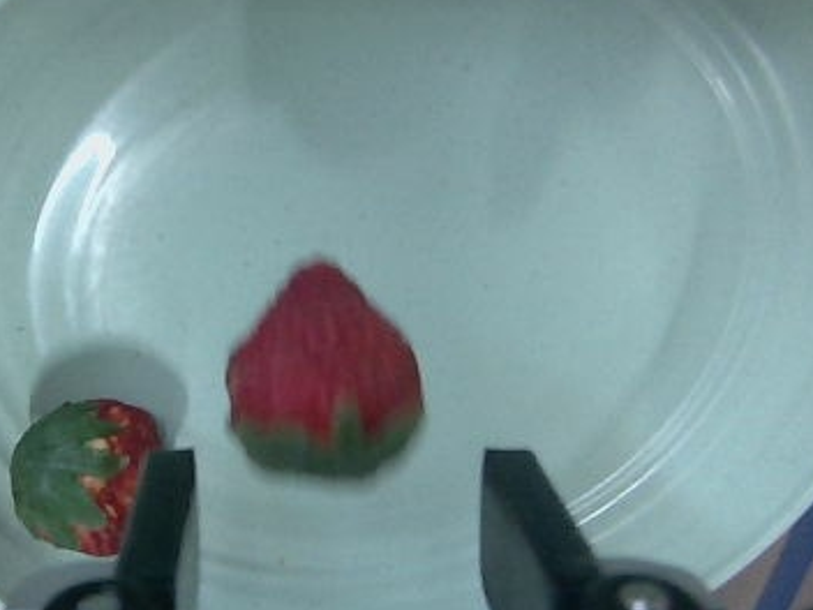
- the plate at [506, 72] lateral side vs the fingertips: right
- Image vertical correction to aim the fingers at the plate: up
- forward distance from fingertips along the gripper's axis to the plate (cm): 4.6
